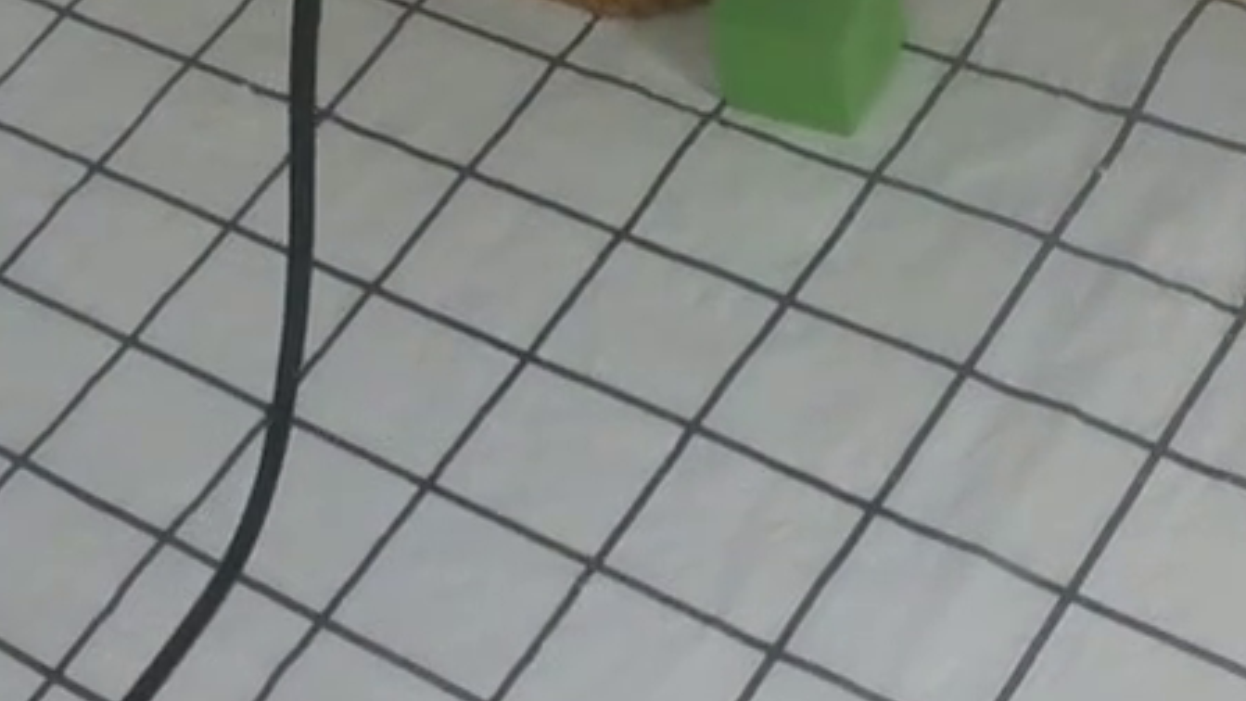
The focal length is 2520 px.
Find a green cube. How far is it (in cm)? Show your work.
Location: (799, 26)
Edge pixels: (712, 3), (902, 46)
Apparent size = sqrt((902 - 712)^2 + (46 - 3)^2) = 195 px
Physical size ≈ 4.8 cm
Depth = focal length * physical size / apparent size = 2520 * 4.8 / 195 = 62.0 cm
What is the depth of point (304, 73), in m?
0.609
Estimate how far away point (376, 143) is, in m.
0.649
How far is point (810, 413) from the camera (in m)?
0.567
